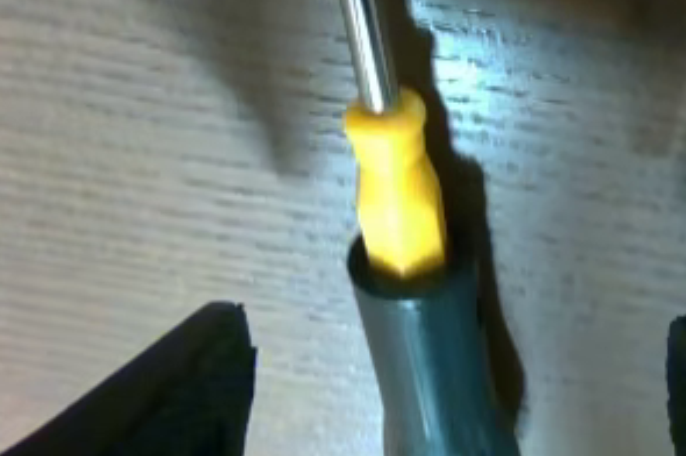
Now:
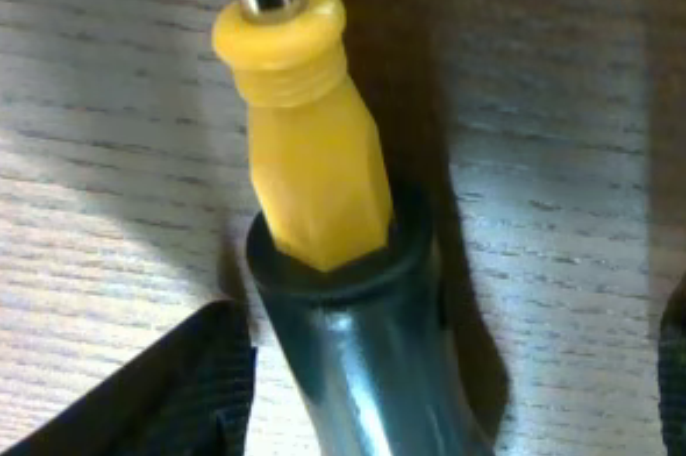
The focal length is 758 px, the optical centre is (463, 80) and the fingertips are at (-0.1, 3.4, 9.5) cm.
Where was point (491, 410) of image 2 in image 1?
[512, 397]
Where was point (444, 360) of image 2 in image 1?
[480, 352]
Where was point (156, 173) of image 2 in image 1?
[277, 212]
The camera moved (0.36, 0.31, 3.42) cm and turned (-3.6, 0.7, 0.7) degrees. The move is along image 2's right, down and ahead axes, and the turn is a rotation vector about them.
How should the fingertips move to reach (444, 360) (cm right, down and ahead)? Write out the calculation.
Match in image 1: (480, 352)
Lens distortion: small
Without the rotation = (480, 352) rotated by (3.6, -0.7, -0.7) degrees = (473, 299)
Shift in y = 299 − 360 = -61 px
Pixels from centre = 299 − 80 = 219 px
Depth = (focal length × move down − pixels from centre × move ahead) / shift = (758 × 0.31 − 219 × 3.42) / (-61) = (234.98 − 748.98) / (-61) = -514 / (-61) = 8.4 cm
Right of the camera = (x − centre x) × depth / focal length = (444 − 463) × 8.4 / 758 = -0.2 cm
Down from the camera = (y − centre y) × depth / focal length = (360 − 80) × 8.4 / 758 = 3.1 cm
Offset = (right, down, depth) − fingertips = (-0.2, 3.1, 8.4) − (-0.1, 3.4, 9.5) = (-0.1, -0.3, -1.1) cm
Between the fingers? yes
